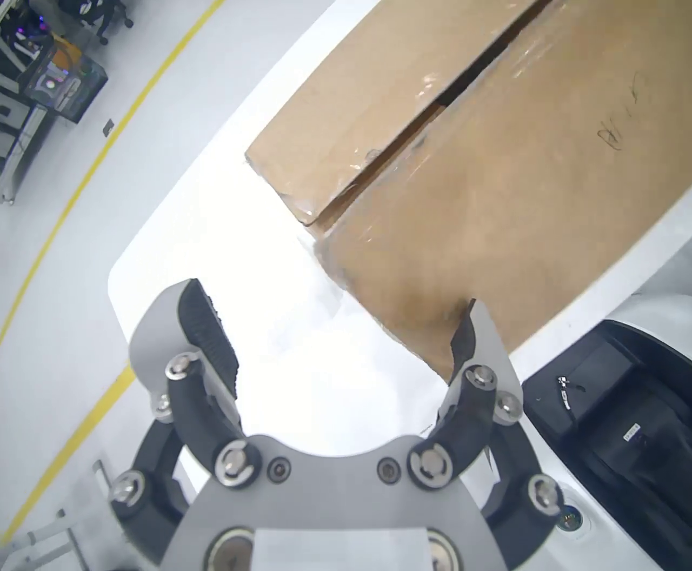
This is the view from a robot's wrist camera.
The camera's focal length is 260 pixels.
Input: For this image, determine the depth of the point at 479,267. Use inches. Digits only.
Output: 4.9
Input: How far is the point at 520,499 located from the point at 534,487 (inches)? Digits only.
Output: 0.2
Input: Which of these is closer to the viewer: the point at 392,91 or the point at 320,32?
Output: point at 392,91
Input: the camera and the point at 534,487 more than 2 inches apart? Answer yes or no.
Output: Yes
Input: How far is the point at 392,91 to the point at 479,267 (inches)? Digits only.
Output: 5.1
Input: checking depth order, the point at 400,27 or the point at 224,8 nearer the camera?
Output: point at 400,27
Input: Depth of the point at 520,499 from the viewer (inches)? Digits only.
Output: 2.4
